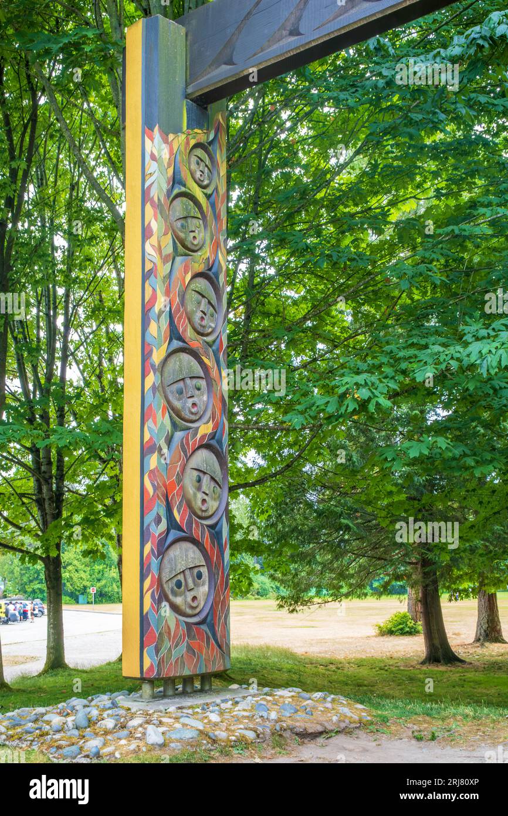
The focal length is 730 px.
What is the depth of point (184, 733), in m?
5.79
